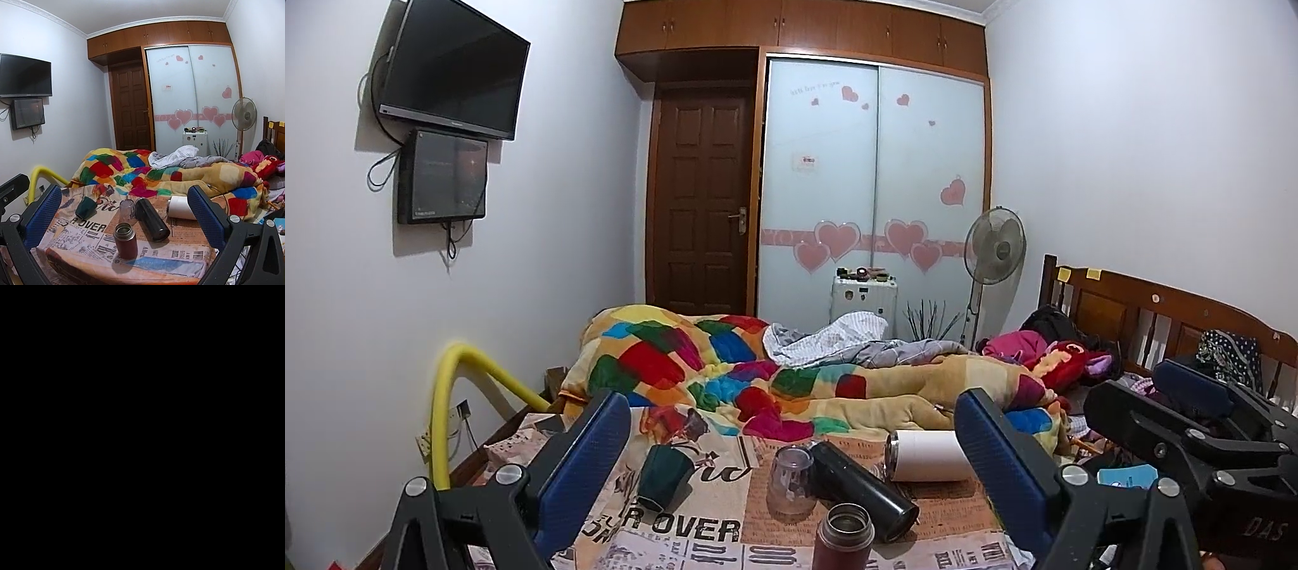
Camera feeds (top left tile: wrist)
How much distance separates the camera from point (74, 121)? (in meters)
2.013
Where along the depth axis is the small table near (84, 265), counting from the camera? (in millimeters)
310
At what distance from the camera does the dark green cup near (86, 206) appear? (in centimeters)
53.8
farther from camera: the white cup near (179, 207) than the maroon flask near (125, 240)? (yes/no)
Yes.
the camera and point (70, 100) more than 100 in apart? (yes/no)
No.
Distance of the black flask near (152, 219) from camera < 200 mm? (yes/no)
No.
